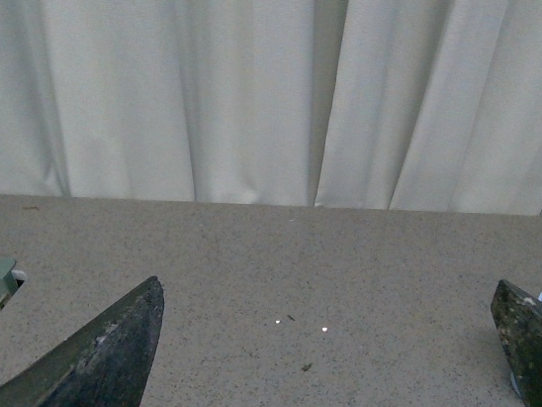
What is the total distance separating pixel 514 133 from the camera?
57.7 cm

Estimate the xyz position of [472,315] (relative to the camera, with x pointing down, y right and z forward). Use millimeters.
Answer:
(135, 243, 458)

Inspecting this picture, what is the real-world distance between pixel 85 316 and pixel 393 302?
360 mm

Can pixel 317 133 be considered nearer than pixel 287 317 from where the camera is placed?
No

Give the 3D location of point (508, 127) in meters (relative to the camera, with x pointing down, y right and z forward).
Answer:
(-0.114, 0.354, 0.573)

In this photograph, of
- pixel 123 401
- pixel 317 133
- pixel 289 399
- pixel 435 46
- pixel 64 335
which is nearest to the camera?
pixel 123 401

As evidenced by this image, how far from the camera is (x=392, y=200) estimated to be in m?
0.647

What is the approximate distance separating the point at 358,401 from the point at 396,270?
0.208 m

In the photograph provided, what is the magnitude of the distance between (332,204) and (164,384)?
390 mm

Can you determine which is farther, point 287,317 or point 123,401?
point 287,317

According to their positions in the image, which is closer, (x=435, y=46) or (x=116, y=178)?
(x=435, y=46)

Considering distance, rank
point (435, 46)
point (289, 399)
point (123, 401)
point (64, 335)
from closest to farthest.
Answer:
point (123, 401) < point (289, 399) < point (64, 335) < point (435, 46)

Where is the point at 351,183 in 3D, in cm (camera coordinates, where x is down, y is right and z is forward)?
(-3.2, 13.1, 63.7)

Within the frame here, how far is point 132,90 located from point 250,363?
406 mm

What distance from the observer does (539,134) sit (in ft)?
1.894

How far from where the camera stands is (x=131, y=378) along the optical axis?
0.082 meters

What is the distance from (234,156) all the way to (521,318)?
567 mm

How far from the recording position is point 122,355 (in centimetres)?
7.8

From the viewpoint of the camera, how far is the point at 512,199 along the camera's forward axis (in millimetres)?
641

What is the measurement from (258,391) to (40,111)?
1.715 ft

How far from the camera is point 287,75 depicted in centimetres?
55.0

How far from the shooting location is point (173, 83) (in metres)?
0.568

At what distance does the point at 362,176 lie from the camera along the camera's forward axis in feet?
2.068
